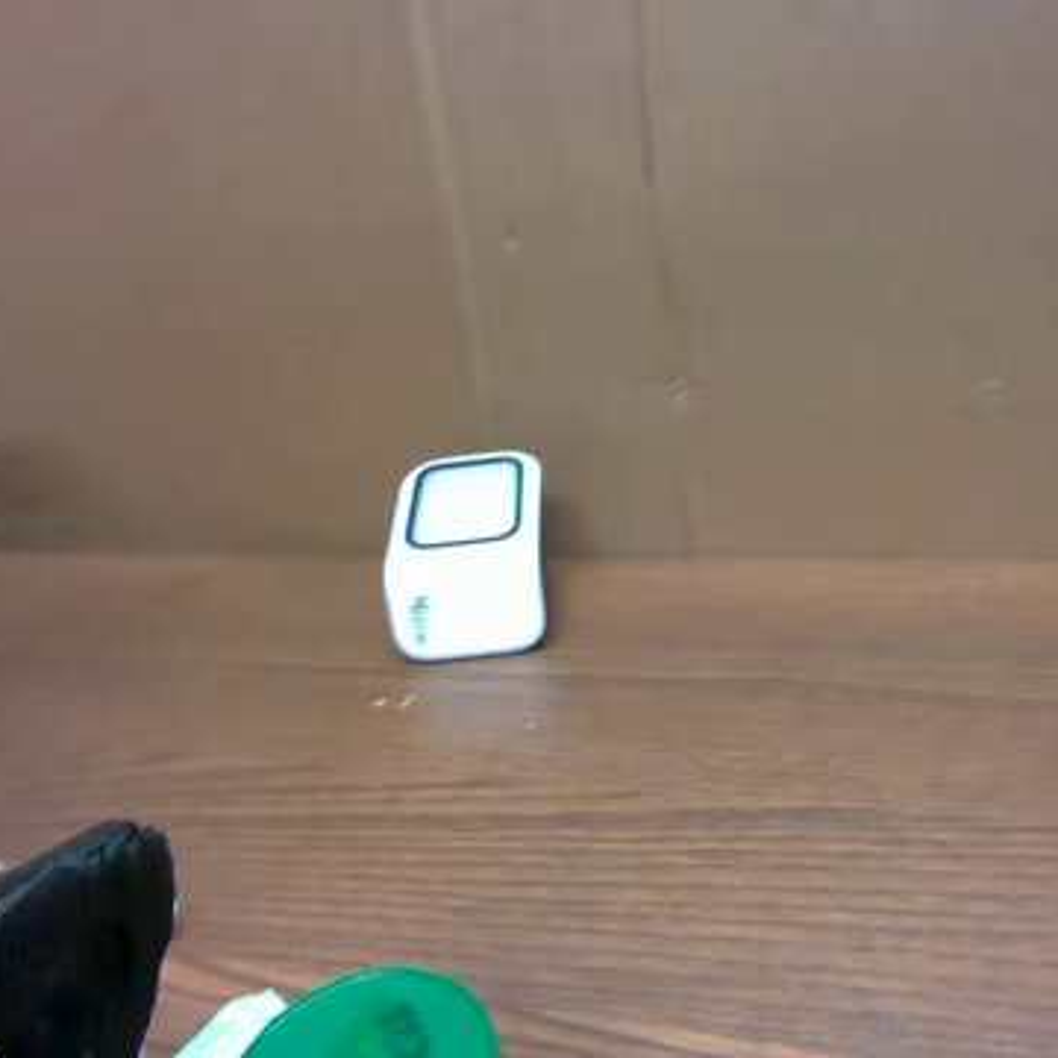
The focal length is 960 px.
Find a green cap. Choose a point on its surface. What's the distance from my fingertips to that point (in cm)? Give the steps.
Where the fingertips would meet: pixel (630, 875), depth: about 9.5 cm
Green cap: pixel (395, 1012), depth: about 22.9 cm
Forward = object depth - fingertip depth = 22.9 - 9.5 = 13.4 cm
Right of the fingertips: about -5.7 cm
Down from the fingertips: about 8.3 cm
Total distance = sqrt(forward^2 + right^2 + down^2) = sqrt(13.4^2 + (-5.7)^2 + 8.3^2) = 16.8 cm
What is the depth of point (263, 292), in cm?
69.1
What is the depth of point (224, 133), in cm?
65.4
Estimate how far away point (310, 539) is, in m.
0.76
